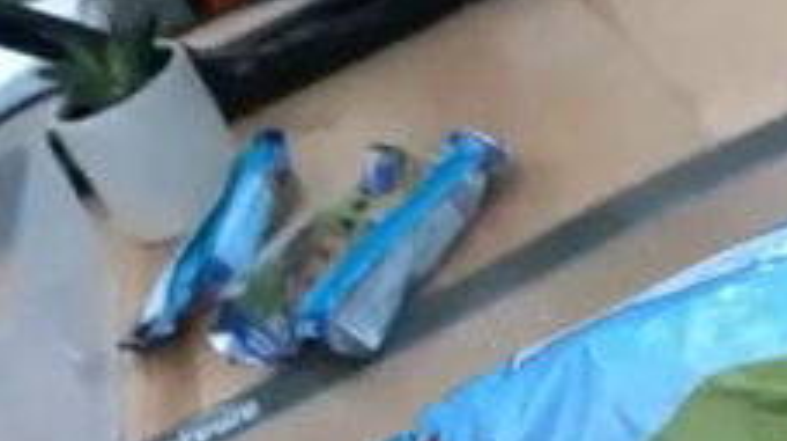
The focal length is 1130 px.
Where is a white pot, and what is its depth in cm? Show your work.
Pixel: (150, 147)
Opposite edges: (99, 194), (220, 113)
Size in the image = √((220 − 99)² + (194 − 113)²) = 146 px
Real size ≈ 7.3 cm
Depth = focal length × real size / size in the image = 1130 × 7.3 / 146 = 56.5 cm
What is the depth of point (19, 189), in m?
0.60
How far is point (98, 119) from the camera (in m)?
0.54
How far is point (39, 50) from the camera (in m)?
0.59
